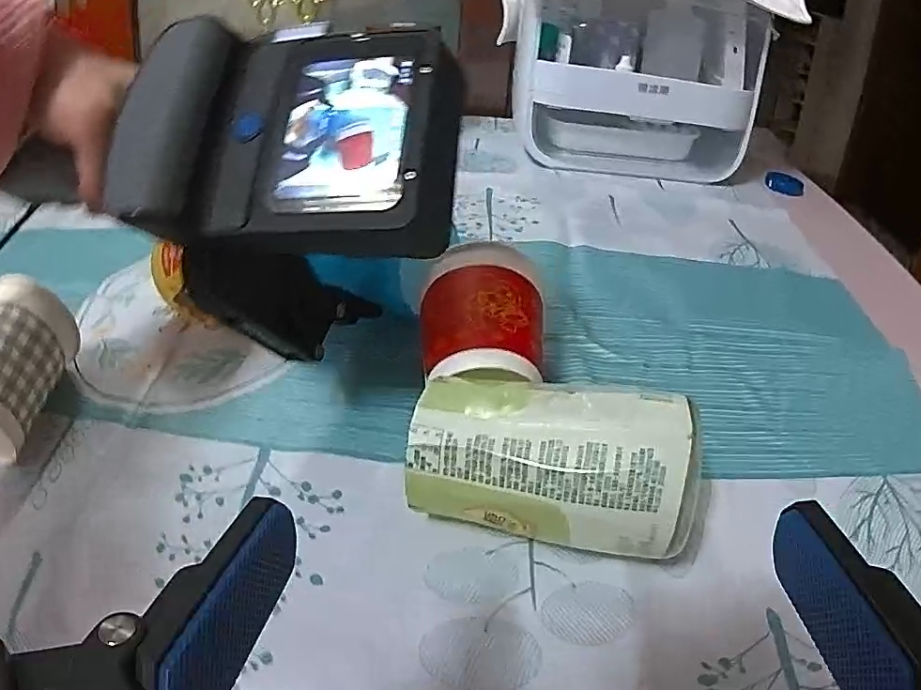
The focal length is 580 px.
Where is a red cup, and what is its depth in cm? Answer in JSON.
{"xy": [481, 301], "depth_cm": 27.9}
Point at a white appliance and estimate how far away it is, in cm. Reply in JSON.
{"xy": [637, 9], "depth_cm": 53.3}
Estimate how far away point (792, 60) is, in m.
2.729
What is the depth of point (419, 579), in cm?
22.2
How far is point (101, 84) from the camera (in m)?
0.177
